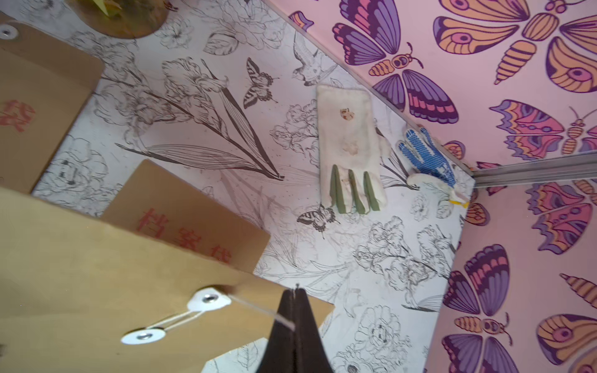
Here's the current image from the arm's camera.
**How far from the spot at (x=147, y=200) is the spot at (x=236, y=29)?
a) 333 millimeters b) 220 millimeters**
a

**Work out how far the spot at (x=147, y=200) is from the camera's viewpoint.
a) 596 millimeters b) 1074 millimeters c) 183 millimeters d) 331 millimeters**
d

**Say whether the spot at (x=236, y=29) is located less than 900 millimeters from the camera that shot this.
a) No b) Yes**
b

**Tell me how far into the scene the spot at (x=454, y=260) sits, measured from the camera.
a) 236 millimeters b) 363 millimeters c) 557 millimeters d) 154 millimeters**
c

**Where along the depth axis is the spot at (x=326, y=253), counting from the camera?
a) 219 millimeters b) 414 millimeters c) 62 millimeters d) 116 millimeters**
b

